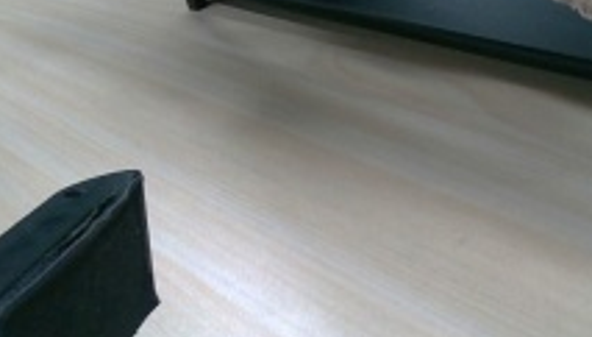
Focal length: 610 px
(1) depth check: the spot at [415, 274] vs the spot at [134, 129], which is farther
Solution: spot at [134, 129]
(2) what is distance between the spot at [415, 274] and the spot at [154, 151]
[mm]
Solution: 145
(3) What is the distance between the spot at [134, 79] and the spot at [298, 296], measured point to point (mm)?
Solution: 193
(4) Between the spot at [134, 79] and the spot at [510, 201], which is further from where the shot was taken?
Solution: spot at [134, 79]
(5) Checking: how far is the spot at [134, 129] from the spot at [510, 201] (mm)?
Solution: 187
